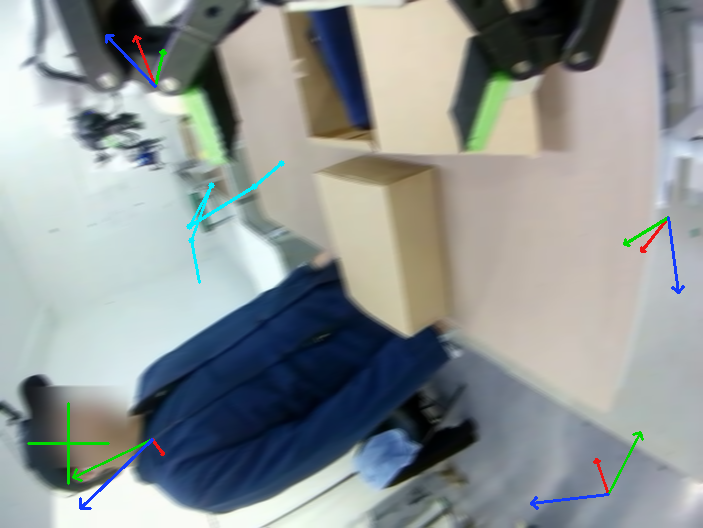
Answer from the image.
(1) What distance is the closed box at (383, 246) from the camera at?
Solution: About 53.4cm
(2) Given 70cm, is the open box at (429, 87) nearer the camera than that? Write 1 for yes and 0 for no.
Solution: 1
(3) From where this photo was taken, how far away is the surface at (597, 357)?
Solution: About 39.0cm
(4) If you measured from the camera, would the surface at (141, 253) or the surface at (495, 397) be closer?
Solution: The surface at (495, 397)
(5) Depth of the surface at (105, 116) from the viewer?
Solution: About 78.5cm
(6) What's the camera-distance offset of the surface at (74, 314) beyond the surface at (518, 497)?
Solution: About 109.2cm
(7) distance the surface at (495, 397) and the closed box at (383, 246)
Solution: About 169.4cm
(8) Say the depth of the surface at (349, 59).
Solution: About 43.6cm
